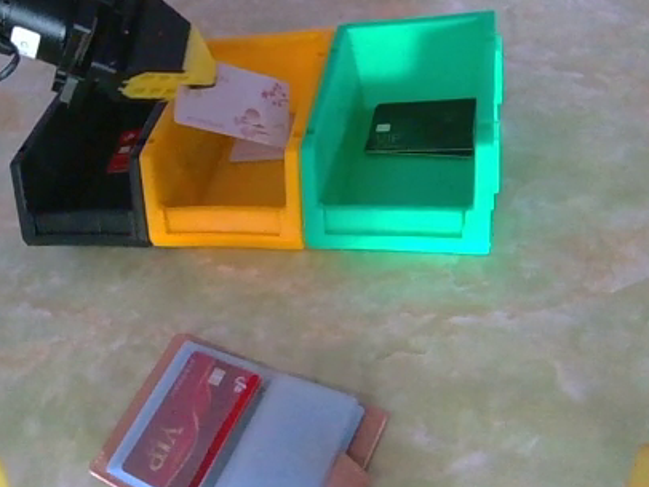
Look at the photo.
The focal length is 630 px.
With respect to the gripper's fingertips, which is farther: the red card at (171, 455) or the card holder at (290, 479)?
The red card
Please say whether the dark card at (435, 128) appears left or right of the card holder at (290, 479) in the photo.
Right
With respect to the picture, does the red card at (171, 455) head down or up to reach the dark card at (435, 128)?
Up
